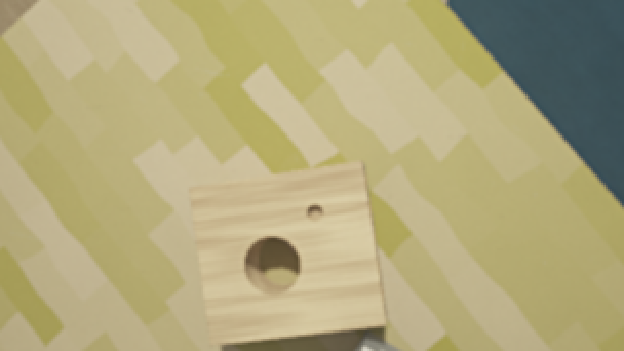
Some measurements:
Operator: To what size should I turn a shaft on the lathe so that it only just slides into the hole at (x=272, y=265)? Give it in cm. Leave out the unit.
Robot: 3.7
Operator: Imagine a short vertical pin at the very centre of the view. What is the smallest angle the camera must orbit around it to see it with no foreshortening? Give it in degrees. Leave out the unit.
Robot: 80
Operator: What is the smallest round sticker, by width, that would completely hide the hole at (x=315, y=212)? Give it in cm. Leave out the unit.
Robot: 1.1
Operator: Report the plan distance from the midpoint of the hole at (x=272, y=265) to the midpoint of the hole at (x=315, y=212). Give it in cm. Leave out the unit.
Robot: 4.3
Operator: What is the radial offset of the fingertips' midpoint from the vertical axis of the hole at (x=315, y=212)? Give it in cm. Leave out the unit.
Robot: 5.7
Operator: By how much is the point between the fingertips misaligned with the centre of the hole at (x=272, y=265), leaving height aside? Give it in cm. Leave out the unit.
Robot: 4.6
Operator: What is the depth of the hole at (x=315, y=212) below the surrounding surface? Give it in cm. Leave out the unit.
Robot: 0.8
